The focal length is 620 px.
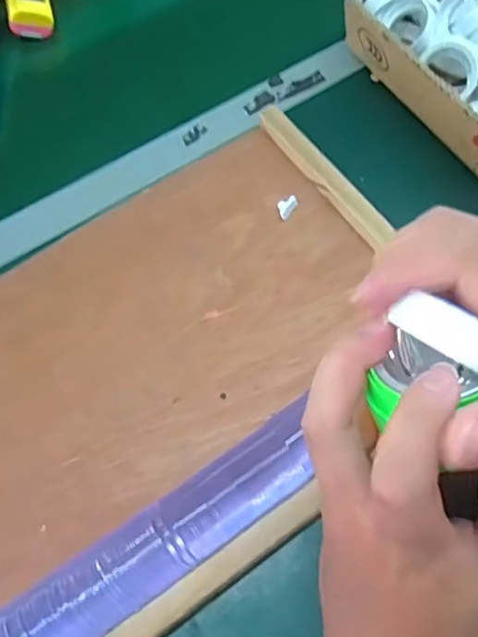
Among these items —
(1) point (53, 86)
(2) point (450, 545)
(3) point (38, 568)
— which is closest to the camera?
(2) point (450, 545)

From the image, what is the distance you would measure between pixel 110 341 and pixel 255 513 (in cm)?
17.6

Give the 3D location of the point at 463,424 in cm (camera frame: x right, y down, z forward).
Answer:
(6.7, 3.2, 18.1)

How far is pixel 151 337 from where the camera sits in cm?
47.1

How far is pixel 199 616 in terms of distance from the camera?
39.3 centimetres

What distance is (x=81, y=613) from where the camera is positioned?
0.357 meters

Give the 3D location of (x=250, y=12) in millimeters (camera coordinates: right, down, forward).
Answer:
(14, -358, 708)

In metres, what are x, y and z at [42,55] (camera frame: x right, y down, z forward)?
(-0.221, -0.298, 0.706)

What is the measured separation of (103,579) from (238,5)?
0.622m

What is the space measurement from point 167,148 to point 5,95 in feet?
0.881

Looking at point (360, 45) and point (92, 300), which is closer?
point (92, 300)

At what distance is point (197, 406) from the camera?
0.444 m

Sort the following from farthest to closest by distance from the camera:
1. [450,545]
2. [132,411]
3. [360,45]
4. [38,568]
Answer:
[360,45]
[132,411]
[38,568]
[450,545]

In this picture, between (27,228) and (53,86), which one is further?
(53,86)

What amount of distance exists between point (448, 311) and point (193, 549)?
23.5 cm

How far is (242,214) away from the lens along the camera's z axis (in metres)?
0.513

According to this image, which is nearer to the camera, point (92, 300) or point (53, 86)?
point (92, 300)

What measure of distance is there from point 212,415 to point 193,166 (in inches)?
8.83

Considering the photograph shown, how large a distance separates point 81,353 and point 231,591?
19.8 cm

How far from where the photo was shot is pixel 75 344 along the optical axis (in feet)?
1.551

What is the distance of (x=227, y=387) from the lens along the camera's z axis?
0.445 meters

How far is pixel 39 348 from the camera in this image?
18.68 inches

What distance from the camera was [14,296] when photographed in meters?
0.502
